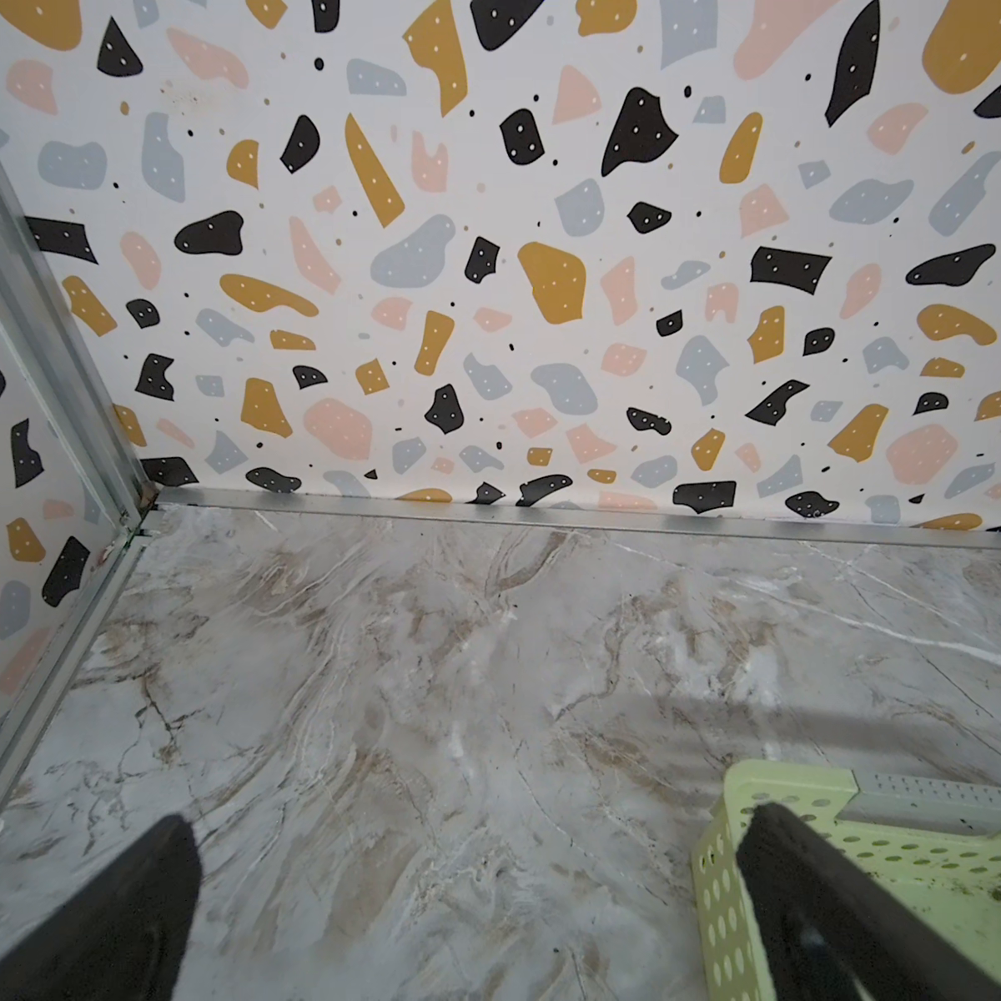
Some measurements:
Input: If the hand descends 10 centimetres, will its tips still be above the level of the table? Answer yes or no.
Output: yes
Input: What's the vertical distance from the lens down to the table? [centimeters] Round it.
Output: The camera is 35 centimetres above the table.
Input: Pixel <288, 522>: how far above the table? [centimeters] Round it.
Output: Measured up from the table, pixel <288, 522> is at 0 centimetres.
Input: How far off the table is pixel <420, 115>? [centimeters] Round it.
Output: Relative to the table, the height of pixel <420, 115> is 27 centimetres.
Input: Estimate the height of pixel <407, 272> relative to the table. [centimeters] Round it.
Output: Pixel <407, 272> is 18 centimetres above the table.
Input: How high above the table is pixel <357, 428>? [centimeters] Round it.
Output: Pixel <357, 428> is 6 centimetres above the table.
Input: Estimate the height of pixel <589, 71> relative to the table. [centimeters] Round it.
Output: Relative to the table, the height of pixel <589, 71> is 29 centimetres.
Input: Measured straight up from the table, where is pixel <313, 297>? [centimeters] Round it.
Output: Measured up from the table, pixel <313, 297> is at 16 centimetres.
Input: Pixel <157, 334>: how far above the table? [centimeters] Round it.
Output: Pixel <157, 334> is 13 centimetres above the table.
